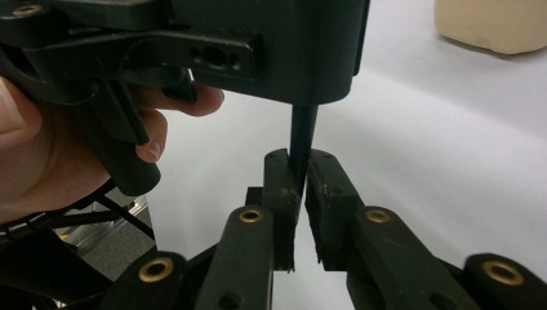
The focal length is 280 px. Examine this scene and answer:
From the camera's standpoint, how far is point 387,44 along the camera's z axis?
25.7cm

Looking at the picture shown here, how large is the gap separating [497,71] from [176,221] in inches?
10.39

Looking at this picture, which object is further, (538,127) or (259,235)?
(538,127)

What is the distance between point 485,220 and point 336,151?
9.7cm

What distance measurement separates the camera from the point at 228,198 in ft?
0.740

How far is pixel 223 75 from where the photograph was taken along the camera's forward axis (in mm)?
66

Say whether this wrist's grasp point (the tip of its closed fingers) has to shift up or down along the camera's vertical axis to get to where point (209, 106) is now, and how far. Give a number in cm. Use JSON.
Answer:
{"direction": "up", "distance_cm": 2.8}

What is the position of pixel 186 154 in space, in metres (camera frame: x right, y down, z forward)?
(-0.090, 0.000, 0.290)

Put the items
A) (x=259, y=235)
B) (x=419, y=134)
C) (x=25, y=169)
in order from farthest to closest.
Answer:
(x=419, y=134)
(x=25, y=169)
(x=259, y=235)

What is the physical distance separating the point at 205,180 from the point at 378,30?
0.728 ft

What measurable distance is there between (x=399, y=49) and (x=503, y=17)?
81mm

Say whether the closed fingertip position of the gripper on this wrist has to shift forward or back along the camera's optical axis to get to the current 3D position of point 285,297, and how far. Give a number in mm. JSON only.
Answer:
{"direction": "forward", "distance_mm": 47}

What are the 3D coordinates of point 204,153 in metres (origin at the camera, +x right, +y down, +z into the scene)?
(-0.068, -0.001, 0.277)

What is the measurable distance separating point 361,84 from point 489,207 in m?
0.135

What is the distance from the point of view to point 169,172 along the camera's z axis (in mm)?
283

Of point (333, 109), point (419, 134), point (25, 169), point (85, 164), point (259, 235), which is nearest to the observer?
point (259, 235)

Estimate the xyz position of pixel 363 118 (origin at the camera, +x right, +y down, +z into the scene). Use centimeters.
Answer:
(6.9, -2.8, 21.6)

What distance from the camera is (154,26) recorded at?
0.065 m

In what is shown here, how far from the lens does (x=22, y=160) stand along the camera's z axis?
111 millimetres

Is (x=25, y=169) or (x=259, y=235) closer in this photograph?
(x=259, y=235)

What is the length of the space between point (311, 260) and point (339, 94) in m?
0.127

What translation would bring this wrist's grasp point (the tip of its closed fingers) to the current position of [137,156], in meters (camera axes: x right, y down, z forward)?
(-0.076, -0.005, 0.026)

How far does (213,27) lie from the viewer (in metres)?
0.063

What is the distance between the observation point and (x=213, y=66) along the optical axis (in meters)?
0.065

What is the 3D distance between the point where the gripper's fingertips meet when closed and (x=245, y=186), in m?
0.119

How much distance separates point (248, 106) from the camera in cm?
29.4

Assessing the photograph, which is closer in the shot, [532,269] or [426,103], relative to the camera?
[532,269]
